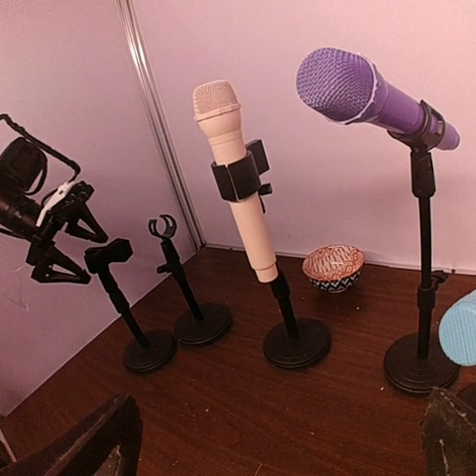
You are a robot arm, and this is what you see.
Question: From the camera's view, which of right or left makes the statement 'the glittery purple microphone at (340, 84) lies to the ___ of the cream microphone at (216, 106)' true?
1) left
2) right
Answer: 2) right

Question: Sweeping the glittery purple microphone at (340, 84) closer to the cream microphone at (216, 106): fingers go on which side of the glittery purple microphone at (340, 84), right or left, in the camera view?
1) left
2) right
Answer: 2) right

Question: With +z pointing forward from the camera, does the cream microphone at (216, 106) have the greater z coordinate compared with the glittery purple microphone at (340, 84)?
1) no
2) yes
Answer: 2) yes

